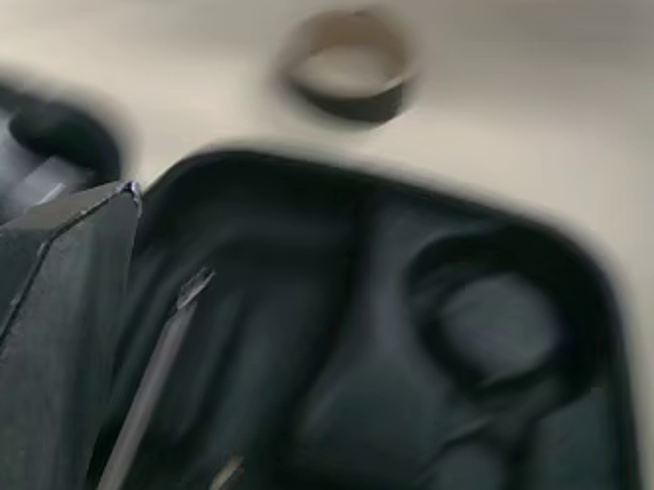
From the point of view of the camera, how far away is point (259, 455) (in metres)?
0.191

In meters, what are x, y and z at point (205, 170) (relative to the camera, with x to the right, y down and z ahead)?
(-0.036, -0.023, 0.235)

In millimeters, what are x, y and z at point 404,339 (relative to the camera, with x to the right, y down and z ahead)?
(21, 25, 209)

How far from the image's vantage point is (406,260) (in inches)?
8.79

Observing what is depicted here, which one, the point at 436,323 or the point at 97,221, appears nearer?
the point at 97,221

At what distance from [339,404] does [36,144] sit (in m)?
0.125

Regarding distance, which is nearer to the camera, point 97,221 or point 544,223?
point 97,221

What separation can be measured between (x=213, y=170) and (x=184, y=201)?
0.045 ft

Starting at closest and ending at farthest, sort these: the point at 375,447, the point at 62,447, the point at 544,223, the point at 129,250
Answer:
the point at 62,447 → the point at 129,250 → the point at 375,447 → the point at 544,223

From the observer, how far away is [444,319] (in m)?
0.216

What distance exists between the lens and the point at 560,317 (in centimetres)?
22.3

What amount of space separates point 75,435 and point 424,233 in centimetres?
15.9

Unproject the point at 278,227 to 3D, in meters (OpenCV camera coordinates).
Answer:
(-0.014, -0.006, 0.235)

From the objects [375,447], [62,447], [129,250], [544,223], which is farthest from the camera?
[544,223]

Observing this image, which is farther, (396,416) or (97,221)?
(396,416)

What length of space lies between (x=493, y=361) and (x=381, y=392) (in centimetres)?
3.4

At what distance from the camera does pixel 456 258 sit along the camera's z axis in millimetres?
229

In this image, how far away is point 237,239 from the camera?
0.231 meters

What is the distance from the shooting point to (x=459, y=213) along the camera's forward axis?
9.15 inches

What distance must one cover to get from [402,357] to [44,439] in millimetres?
140

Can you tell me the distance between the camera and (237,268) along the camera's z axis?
224 mm

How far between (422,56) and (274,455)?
18.1cm

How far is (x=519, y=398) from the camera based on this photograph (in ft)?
0.675
